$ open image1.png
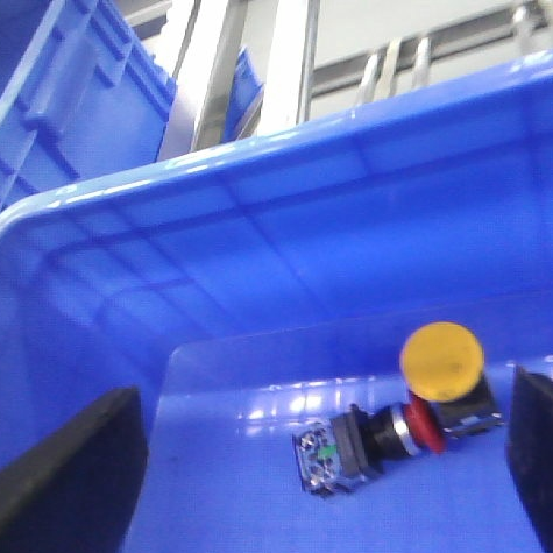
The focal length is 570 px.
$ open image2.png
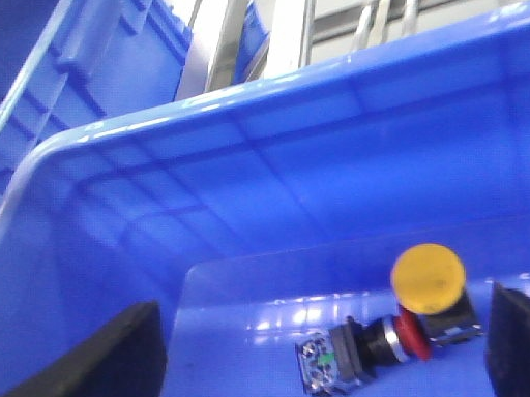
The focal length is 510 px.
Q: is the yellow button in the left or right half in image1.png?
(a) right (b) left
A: (a)
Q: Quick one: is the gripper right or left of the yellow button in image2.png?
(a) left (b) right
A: (a)
